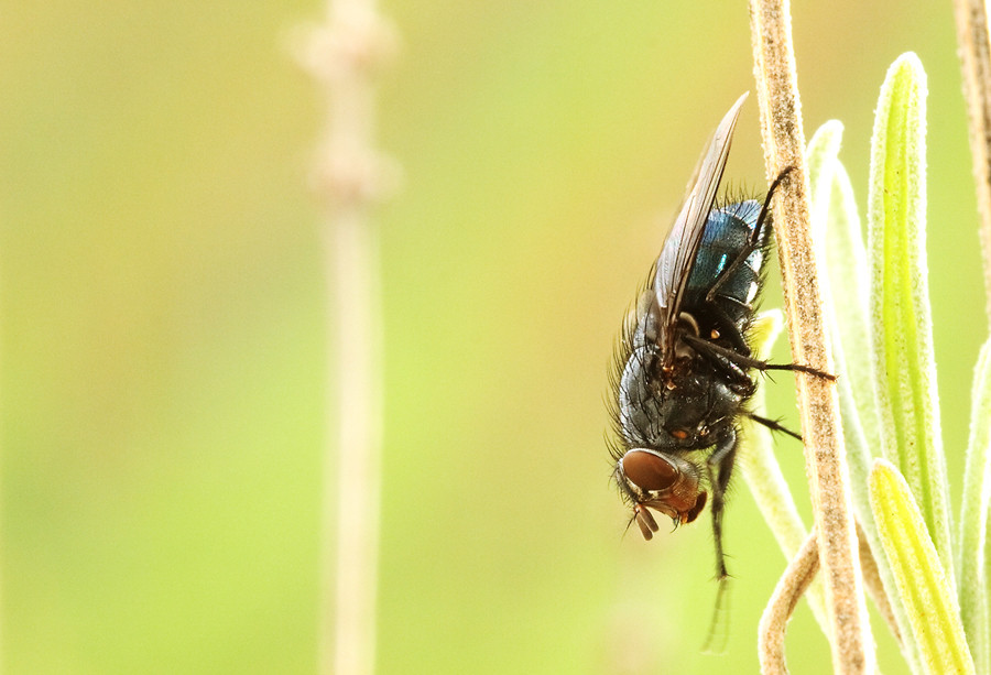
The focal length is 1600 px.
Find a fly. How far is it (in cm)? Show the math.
Pixel: (695, 354)
Endpoints: (646, 539), (739, 98)
Apparent span = sqrt((739 - 646)**2 + (539 - 98)**2) = 451 px
Physical span ~ 1.2 cm
Distance from the camera = focal length * physical span / apparent span = 1600 * 1.2 / 451 = 4.3 cm
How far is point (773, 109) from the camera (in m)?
0.03
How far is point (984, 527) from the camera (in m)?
0.03
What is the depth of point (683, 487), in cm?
4.2
